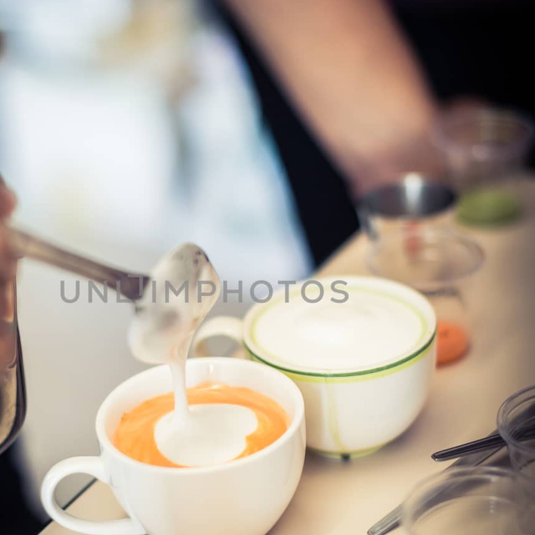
The clear plastic cup @ (435, 278) length? Answer in centimeters. A rough figure will do. Digits only.
8
Quick one: depth of the clear plastic cup @ (435, 278)? Answer in centimeters. A rough figure will do. Digits only.
88
